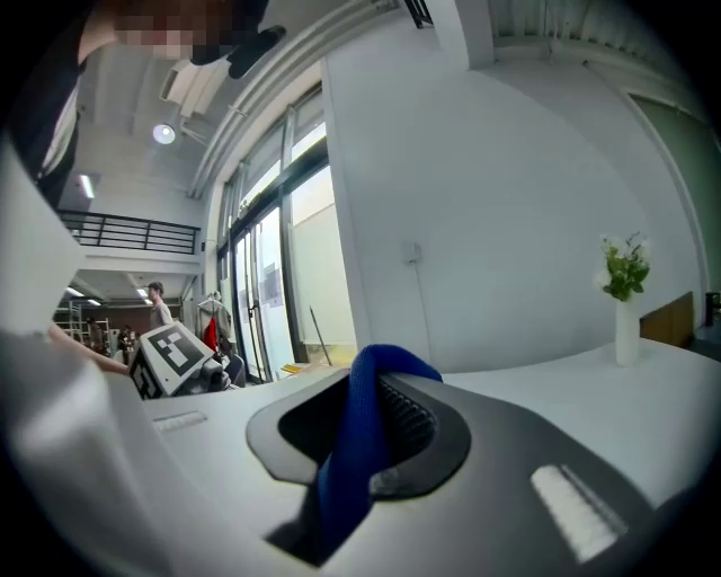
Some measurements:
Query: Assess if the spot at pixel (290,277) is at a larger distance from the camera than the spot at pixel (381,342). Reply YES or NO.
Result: YES
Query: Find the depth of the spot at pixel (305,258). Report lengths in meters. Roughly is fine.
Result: 1.6 m
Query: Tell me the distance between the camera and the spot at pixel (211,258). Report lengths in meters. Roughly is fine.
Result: 2.9 m
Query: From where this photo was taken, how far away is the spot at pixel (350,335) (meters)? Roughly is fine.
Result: 1.3 m
